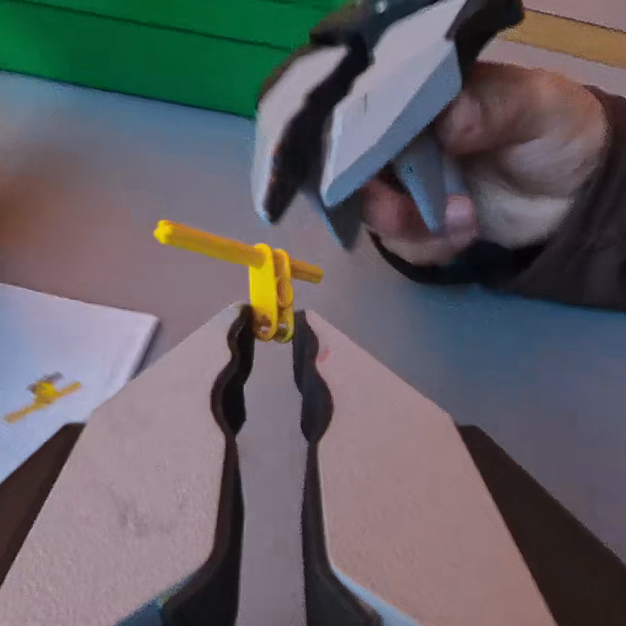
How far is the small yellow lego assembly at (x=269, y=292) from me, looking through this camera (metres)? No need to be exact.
Approximately 0.14 meters.
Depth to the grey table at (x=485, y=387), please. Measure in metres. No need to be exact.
The camera is 0.27 meters from the grey table at (x=485, y=387).
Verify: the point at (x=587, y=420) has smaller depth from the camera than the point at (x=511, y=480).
no
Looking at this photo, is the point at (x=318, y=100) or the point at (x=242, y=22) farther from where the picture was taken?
The point at (x=242, y=22), I'd say.
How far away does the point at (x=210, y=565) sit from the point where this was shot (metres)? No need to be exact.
It's about 0.07 meters away.
